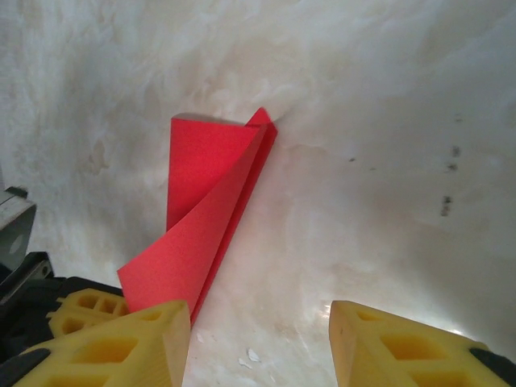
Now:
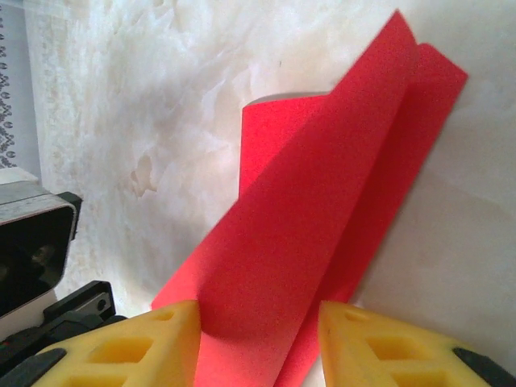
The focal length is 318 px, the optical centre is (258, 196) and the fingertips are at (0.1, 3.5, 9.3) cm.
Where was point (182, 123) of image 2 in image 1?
[124, 113]
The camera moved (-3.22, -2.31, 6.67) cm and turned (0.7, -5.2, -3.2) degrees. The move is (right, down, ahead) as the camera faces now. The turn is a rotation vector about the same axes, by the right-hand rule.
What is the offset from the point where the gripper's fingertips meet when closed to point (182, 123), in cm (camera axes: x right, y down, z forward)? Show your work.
Same point in image 1: (124, 113)
Lens distortion: small, but the point shifts too little to triangulate reliably
Depth by eye ≈ 17.2 cm
Right of the camera = (x - centre x) * depth / focal length = (182 - 258) * 17.2 / 318 = -4.1 cm
Down from the camera = (y - centre y) * depth / focal length = (123 - 196) * 17.2 / 318 = -3.9 cm
Offset = (right, down, depth) - fingertips = (-4.1, -3.9, 17.2) - (0.1, 3.5, 9.3) = (-4.2, -7.4, 7.9) cm
Between the fingers? no
